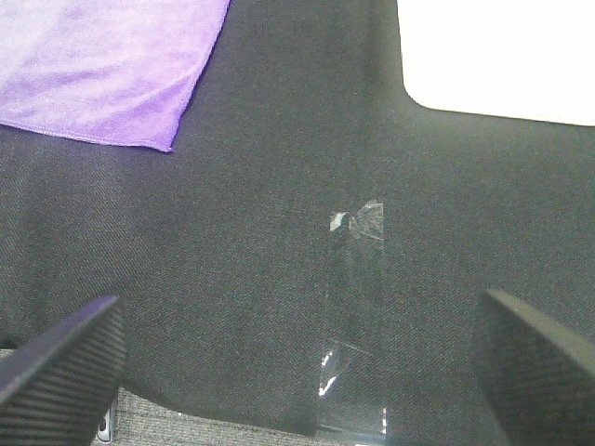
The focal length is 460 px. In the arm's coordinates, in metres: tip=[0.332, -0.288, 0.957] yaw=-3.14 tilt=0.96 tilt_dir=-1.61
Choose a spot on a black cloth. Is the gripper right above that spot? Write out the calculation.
Black cloth: pixel (251, 232)
Where the gripper would land: (270, 443)
Offset right in the image ≈ -0.019 m
Offset up in the image ≈ 0.148 m
Image right, in the arm's axes = (cos(yaw), sin(yaw)) = (cos(-3.14), sin(-3.14)) = (-1.000, -0.002)
Image up, in the arm's axes = (-sin(yaw), cos(yaw)) = (0.002, -1.000)
Move = offset right × image right + offset up × image up = -0.019 × (-1.000, -0.002) + 0.148 × (0.002, -1.000) = (0.019, -0.148) m
New position = tip + move = (0.332, -0.288) + (0.019, -0.148) = (0.351, -0.436) m
Length of the move = √(0.019² + (-0.148)²) = 0.149 m
Lined up (within 0.02 m)? 0.149 ≥ 0.02, so no
